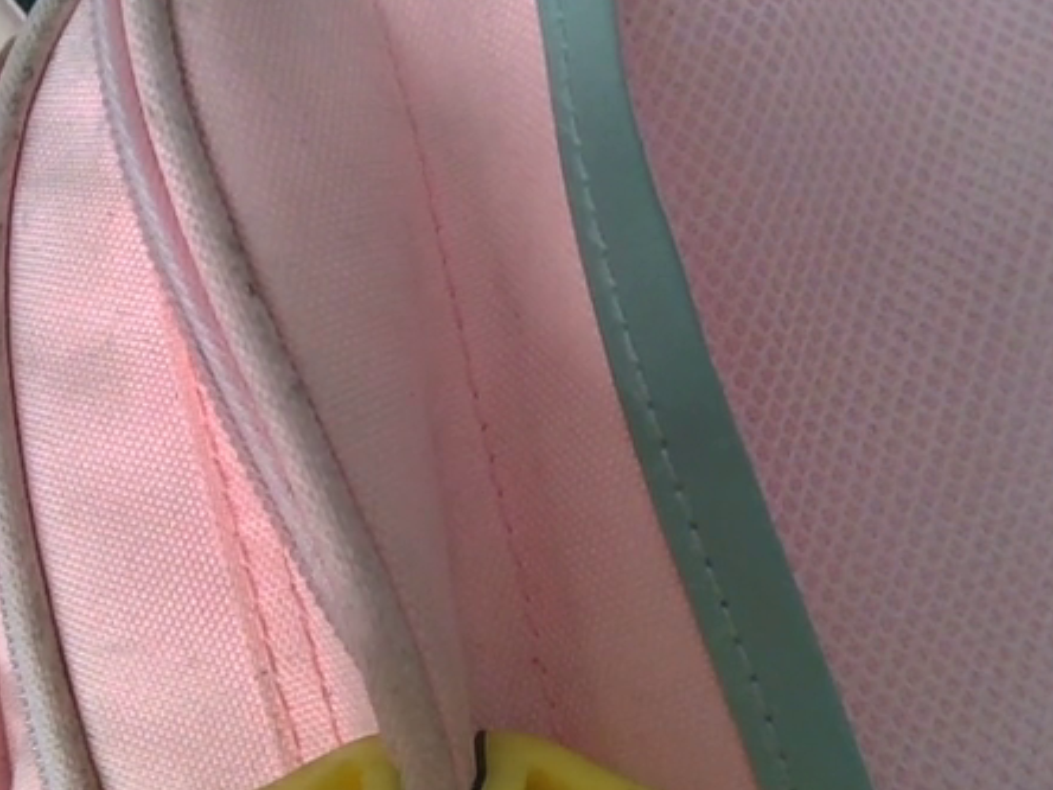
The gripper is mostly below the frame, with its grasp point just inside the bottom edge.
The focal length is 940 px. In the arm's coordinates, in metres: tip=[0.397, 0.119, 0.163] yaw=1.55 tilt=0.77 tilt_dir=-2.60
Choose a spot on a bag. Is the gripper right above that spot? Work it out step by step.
Bag: at (397, 328)
Where the gripper would land: (728, 680)
Error right in the image ≈ -0.001 m
Error up in the image ≈ 0.045 m
Image right, in the arm's axes = (cos(yaw), sin(yaw)) = (cos(1.55), sin(1.55)) = (0.021, 1.000)
Image up, in the arm's axes = (-sin(yaw), cos(yaw)) = (-1.000, 0.021)
Move = error right × image right + error up × image up = -0.001 × (0.021, 1.000) + 0.045 × (-1.000, 0.021) = (-0.045, 0.000) m
Goal = tip + move = (0.397, 0.119) + (-0.045, 0.000) = (0.352, 0.119) m
Distance to move = √((-0.045)² + 0.000²) = 0.045 m
Lined up (within 0.02 m)? 0.045 ≥ 0.02, so no
